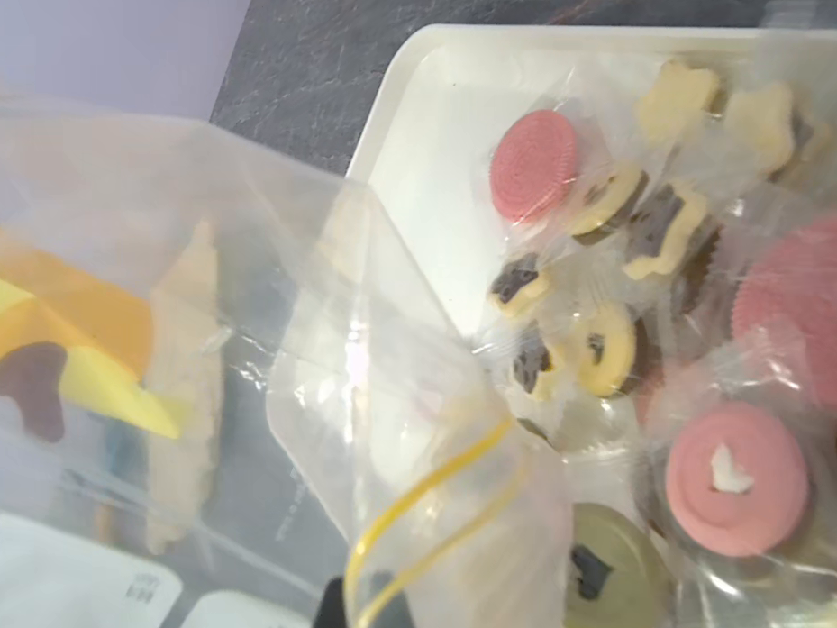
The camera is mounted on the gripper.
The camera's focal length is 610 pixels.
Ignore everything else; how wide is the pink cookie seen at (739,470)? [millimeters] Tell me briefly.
The estimated width of the pink cookie seen at (739,470) is 30 millimeters.
